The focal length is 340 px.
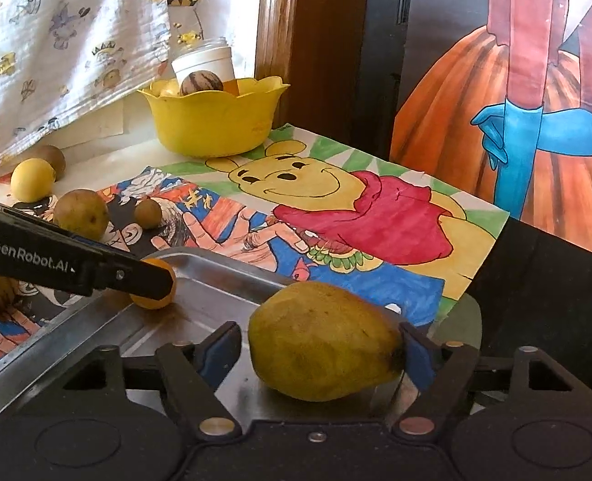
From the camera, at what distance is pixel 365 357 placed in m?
0.112

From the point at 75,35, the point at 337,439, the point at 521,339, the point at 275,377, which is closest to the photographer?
the point at 337,439

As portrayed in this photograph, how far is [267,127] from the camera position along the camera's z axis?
1.468ft

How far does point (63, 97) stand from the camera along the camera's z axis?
14.19 inches

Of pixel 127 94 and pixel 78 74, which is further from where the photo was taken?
pixel 127 94

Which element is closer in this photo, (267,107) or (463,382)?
(463,382)

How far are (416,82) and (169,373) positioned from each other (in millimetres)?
671

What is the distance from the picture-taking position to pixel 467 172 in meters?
0.596

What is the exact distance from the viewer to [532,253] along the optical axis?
565 millimetres

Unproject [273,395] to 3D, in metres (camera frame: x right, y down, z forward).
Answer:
(-0.012, 0.075, 0.153)

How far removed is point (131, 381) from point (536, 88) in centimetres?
66.4

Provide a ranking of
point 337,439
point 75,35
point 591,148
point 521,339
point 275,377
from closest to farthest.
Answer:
point 337,439 < point 275,377 < point 75,35 < point 591,148 < point 521,339

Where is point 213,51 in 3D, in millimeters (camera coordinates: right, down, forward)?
(-109, -240, 377)

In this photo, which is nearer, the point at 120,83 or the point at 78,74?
the point at 78,74

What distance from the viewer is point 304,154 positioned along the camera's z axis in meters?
0.473

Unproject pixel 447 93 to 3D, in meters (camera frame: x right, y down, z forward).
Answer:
(0.283, -0.281, 0.557)

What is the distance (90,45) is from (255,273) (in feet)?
1.359

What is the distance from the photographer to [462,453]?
43 mm

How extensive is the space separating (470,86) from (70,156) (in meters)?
0.689

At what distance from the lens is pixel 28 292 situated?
0.206m

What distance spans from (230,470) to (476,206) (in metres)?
0.400

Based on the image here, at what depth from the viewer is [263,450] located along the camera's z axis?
50 mm

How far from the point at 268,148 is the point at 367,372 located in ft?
1.399
